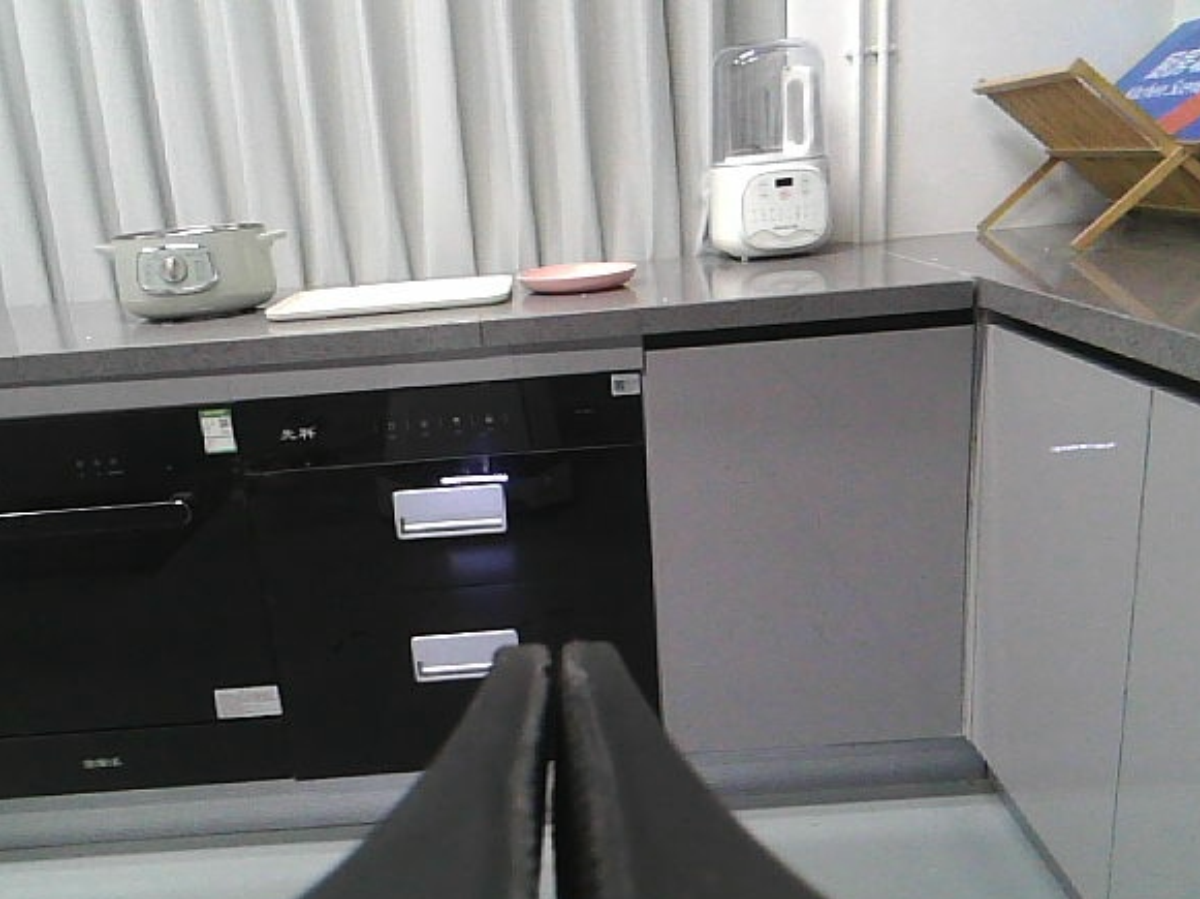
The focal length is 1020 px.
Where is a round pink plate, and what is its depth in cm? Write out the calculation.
Pixel: (579, 273)
Opposite edges: (519, 279), (633, 279)
Apparent size = 633 − 519 = 114 px
Real size ≈ 18.2 cm
Distance from the camera = focal length × real size ÷ apparent size = 1020 × 18.2 ÷ 114 = 162.8 cm
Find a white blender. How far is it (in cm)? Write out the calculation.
Pixel: (769, 158)
Opposite edges: (768, 40), (768, 255)
Apparent size = 255 − 40 = 215 px
Real size ≈ 37.2 cm
Distance from the camera = focal length × real size ÷ apparent size = 1020 × 37.2 ÷ 215 = 176.5 cm
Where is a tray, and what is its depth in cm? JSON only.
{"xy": [389, 294], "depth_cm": 173.4}
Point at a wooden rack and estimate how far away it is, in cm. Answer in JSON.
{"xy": [1103, 135], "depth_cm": 161.8}
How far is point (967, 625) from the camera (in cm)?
157.3
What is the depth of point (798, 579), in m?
1.562
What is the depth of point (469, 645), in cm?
160.0
